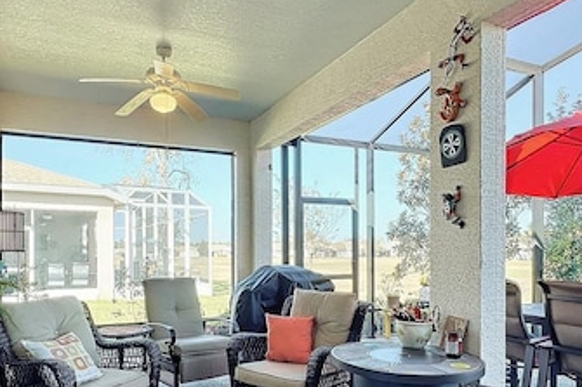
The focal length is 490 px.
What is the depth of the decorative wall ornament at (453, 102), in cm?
299.8
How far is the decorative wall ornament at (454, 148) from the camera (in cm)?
302.0
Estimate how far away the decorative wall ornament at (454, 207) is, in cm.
300.2
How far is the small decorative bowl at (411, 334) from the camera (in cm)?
281.8
